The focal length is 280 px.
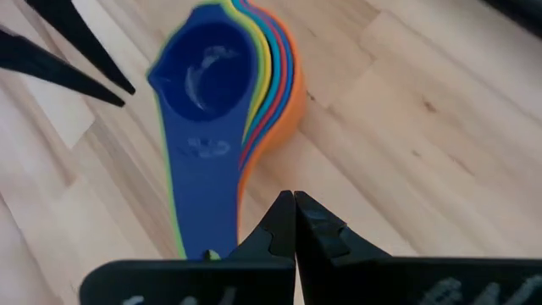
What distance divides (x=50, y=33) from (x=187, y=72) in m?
0.226

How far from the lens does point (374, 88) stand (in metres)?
0.178

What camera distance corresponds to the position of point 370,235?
0.562ft

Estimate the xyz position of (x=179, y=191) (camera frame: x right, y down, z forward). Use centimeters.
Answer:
(-4.4, 1.8, 13.6)

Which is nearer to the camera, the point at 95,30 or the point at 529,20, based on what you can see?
the point at 529,20

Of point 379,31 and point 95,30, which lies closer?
point 379,31

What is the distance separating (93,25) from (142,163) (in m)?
0.145

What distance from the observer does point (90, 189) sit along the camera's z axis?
24.0 cm

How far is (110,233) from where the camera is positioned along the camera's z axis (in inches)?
9.06

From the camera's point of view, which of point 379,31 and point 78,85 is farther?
point 379,31

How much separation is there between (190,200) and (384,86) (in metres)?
0.137

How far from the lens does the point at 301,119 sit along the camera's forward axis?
0.624ft

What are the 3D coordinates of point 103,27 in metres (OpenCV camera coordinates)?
(-0.152, -0.117, 0.251)

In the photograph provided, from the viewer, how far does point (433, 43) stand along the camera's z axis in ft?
0.557

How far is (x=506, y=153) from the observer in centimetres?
15.4

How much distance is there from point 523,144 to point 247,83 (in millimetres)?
157

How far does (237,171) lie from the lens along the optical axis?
0.128 metres

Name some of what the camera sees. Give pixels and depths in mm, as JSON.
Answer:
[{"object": "handles", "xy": [199, 195], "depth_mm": 133}]
